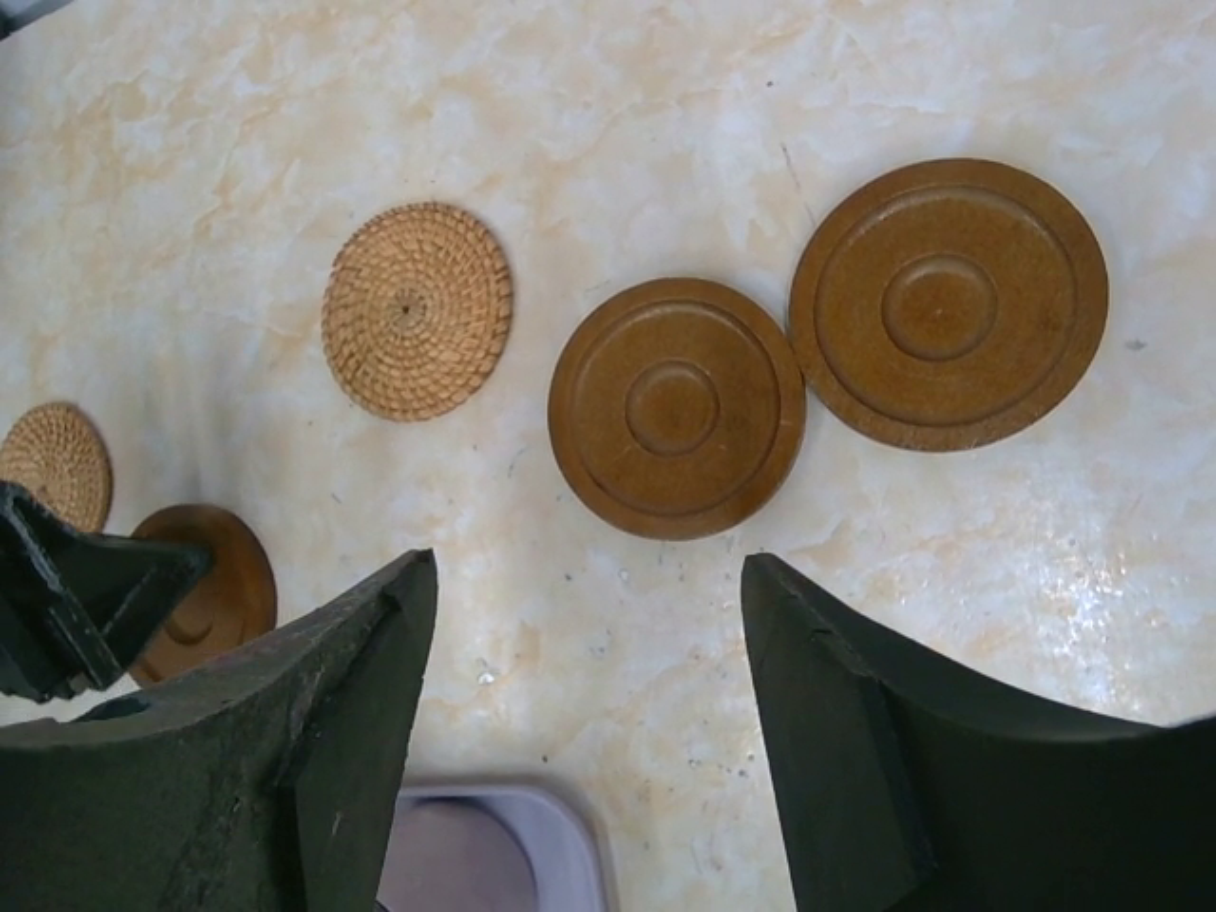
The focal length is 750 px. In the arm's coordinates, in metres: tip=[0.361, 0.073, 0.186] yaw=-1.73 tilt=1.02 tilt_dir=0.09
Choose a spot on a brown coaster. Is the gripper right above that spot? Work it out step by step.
Brown coaster: at (947, 299)
Where the gripper would land: (740, 549)
Gap right in the image ≈ 0.080 m
Gap up in the image ≈ 0.095 m
Image right, in the arm's axes = (cos(yaw), sin(yaw)) = (cos(-1.73), sin(-1.73)) = (-0.159, -0.987)
Image up, in the arm's axes = (-sin(yaw), cos(yaw)) = (0.987, -0.159)
Move = gap right * image right + gap up * image up = 0.080 * (-0.159, -0.987) + 0.095 * (0.987, -0.159) = (0.081, -0.094) m
Target = tip + move = (0.361, 0.073) + (0.081, -0.094) = (0.442, -0.021) m
Length of the move = sqrt(0.081^2 + (-0.094)^2) = 0.124 m
Lined up (within 0.02 m)? 0.124 >= 0.02, so no
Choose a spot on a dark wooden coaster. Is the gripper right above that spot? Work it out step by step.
Dark wooden coaster: at (230, 608)
Where the gripper would land: (740, 549)
Gap right in the image ≈ -0.265 m
Gap up in the image ≈ -0.035 m
Image right, in the arm's axes = (cos(yaw), sin(yaw)) = (cos(-1.73), sin(-1.73)) = (-0.159, -0.987)
Image up, in the arm's axes = (-sin(yaw), cos(yaw)) = (0.987, -0.159)
Move = gap right * image right + gap up * image up = -0.265 * (-0.159, -0.987) + (-0.035) * (0.987, -0.159) = (0.008, 0.267) m
Target = tip + move = (0.361, 0.073) + (0.008, 0.267) = (0.369, 0.340) m
Length of the move = sqrt(0.008^2 + 0.267^2) = 0.267 m
Lined up (within 0.02 m)? 0.267 >= 0.02, so no
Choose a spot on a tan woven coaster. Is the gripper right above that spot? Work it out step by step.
Tan woven coaster: at (415, 314)
Where the gripper would land: (740, 549)
Gap right in the image ≈ -0.153 m
Gap up in the image ≈ 0.110 m
Image right, in the arm's axes = (cos(yaw), sin(yaw)) = (cos(-1.73), sin(-1.73)) = (-0.159, -0.987)
Image up, in the arm's axes = (-sin(yaw), cos(yaw)) = (0.987, -0.159)
Move = gap right * image right + gap up * image up = -0.153 * (-0.159, -0.987) + 0.110 * (0.987, -0.159) = (0.133, 0.134) m
Target = tip + move = (0.361, 0.073) + (0.133, 0.134) = (0.494, 0.207) m
Length of the move = sqrt(0.133^2 + 0.134^2) = 0.189 m
Lined up (within 0.02 m)? 0.189 >= 0.02, so no
